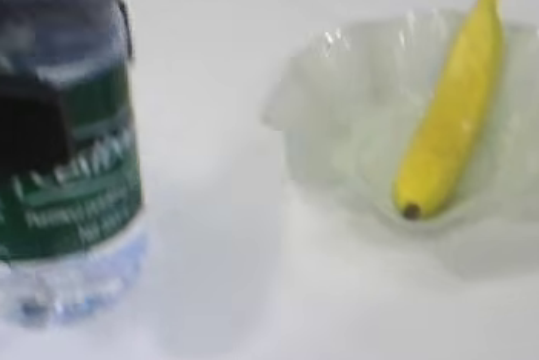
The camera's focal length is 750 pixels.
Jaw opening for the banana @ 447,94? -> That'd be about 39mm.
distance from the plate @ 352,102 to the banana @ 447,94? -> Best guess: 76mm.
Tell me how far into the scene the plate @ 352,102 sits, measured from the camera. -> 592mm.
What's the z-distance of the banana @ 447,94 from the camera? -> The camera is 540mm from the banana @ 447,94.
